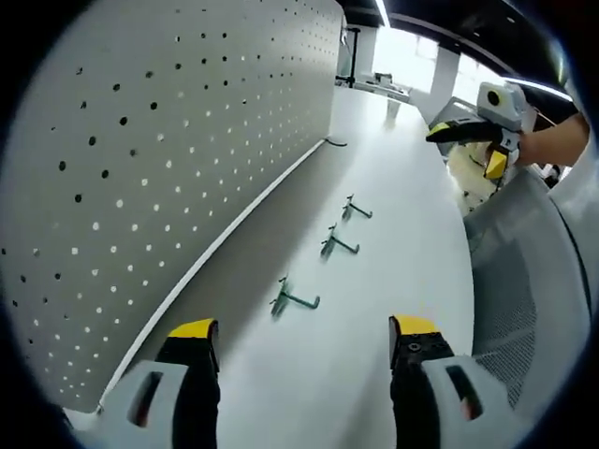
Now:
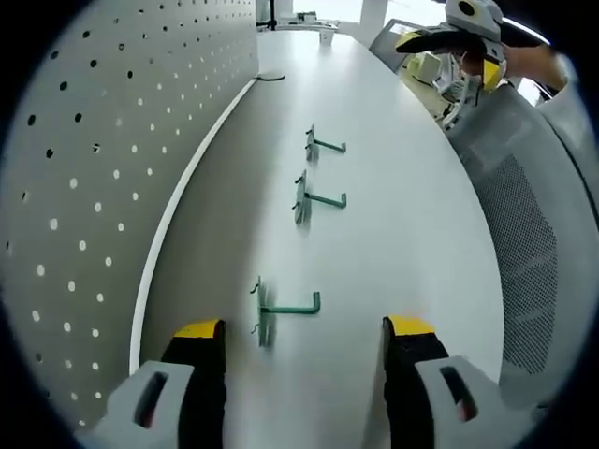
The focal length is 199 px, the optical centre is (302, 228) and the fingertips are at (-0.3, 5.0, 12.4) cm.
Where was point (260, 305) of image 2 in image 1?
[281, 290]
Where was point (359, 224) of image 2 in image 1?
[366, 266]
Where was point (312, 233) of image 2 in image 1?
[328, 263]
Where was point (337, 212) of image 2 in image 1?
[350, 255]
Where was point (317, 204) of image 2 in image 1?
[338, 246]
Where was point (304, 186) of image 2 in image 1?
[333, 232]
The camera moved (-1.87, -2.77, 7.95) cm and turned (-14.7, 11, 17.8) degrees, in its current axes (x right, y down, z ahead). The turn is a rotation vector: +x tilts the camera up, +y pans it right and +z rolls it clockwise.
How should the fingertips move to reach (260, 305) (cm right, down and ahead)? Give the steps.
Match in image 1: (281, 290)
Lens distortion: small
Without the rotation = (281, 290) rotated by (14.7, -11, -17.8) degrees = (256, 248)
Shift in y = 248 - 305 = -57 px
Pixels from centre = 248 - 228 = 20 px
Depth = (focal length · move down - pixels from centre · move ahead) / shift = (199 · (-2.77) - 20 · 7.95) / (-57) = (-551.23 - 159) / (-57) = -710.23 / (-57) = 12.5 cm
Right of the camera ≈ -2.9 cm
Down from the camera ≈ 5.2 cm
From the fingertips = (right, down, depth) - fingertips = (-2.9, 5.2, 12.5) - (-0.3, 5.0, 12.4) = (-2.6, 0.2, 0.1) cm
Between the fingers? maybe
